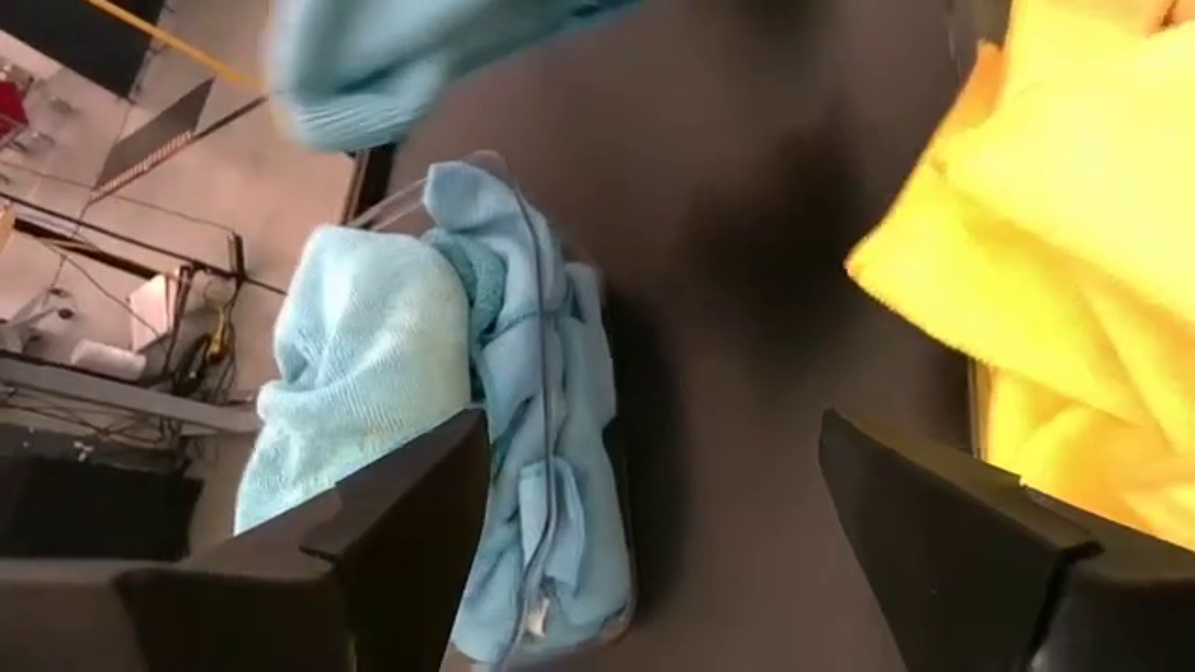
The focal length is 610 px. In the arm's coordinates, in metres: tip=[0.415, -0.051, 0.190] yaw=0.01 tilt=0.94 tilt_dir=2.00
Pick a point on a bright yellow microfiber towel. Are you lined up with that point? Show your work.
Bright yellow microfiber towel: at (1027, 252)
Going straight down, the gripper lands at: (846, 564)
Offset right in the image ≈ 0.077 m
Offset up in the image ≈ 0.059 m
Image right, in the arm's axes = (cos(yaw), sin(yaw)) = (cos(0.01), sin(0.01)) = (1.000, 0.010)
Image up, in the arm's axes = (-sin(yaw), cos(yaw)) = (-0.010, 1.000)
Move = offset right × image right + offset up × image up = 0.077 × (1.000, 0.010) + 0.059 × (-0.010, 1.000) = (0.076, 0.060) m
Target = tip + move = (0.415, -0.051) + (0.076, 0.060) = (0.491, 0.009) m
Length of the move = √(0.076² + 0.060²) = 0.097 m
Lined up (within 0.02 m)? 0.097 ≥ 0.02, so no
